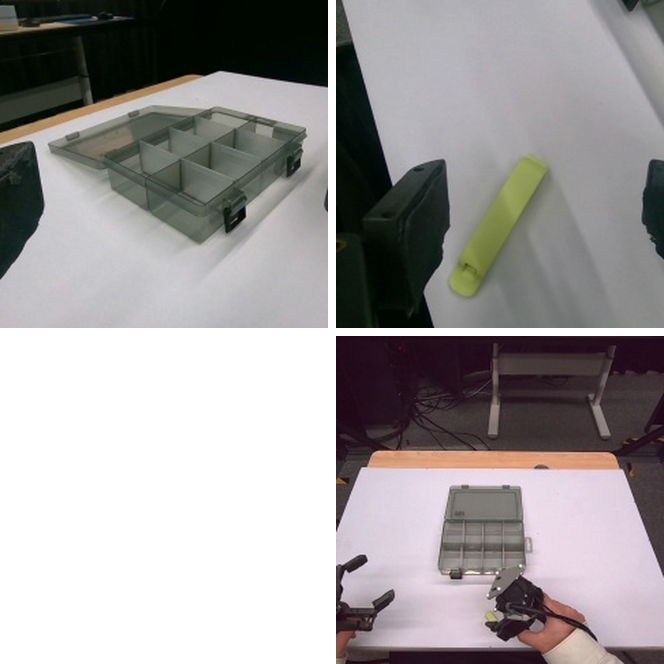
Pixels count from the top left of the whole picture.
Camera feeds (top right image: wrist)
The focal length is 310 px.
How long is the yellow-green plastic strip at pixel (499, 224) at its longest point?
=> Approximately 68 millimetres
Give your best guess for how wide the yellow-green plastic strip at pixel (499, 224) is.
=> Approximately 13 millimetres
